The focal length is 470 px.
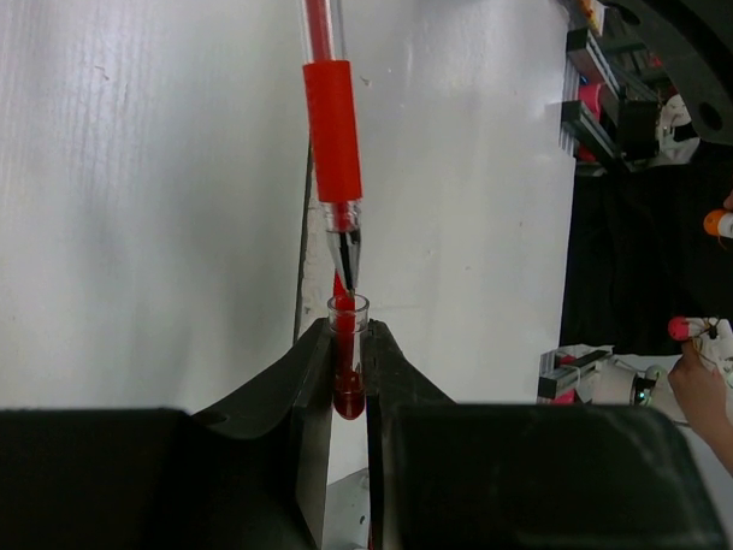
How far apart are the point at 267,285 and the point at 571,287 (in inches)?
30.30

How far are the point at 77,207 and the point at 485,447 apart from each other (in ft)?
0.706

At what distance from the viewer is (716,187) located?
814mm

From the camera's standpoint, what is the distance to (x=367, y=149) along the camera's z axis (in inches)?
13.54

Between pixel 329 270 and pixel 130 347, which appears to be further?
pixel 329 270

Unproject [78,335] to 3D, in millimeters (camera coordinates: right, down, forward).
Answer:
(-125, 26, 203)

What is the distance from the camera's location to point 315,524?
0.338ft

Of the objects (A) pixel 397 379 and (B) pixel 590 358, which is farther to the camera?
(B) pixel 590 358

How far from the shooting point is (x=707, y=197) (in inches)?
32.17

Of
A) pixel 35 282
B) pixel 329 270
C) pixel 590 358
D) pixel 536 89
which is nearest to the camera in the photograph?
pixel 35 282

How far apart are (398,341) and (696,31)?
0.324 metres

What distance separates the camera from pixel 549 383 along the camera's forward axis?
71.9cm

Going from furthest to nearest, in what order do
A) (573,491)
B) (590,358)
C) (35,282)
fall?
(590,358), (35,282), (573,491)

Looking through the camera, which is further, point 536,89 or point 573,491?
point 536,89

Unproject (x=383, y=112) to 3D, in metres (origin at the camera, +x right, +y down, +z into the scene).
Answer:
(0.013, -0.123, 0.356)

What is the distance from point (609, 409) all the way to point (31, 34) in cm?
23.2

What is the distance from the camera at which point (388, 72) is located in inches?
14.04

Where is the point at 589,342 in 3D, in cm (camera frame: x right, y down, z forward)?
(45.4, 13.7, 95.6)

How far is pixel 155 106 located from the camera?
8.72 inches

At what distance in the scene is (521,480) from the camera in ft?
0.102

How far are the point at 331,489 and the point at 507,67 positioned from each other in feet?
1.553

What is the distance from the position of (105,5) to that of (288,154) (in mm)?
117

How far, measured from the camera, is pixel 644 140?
901 mm
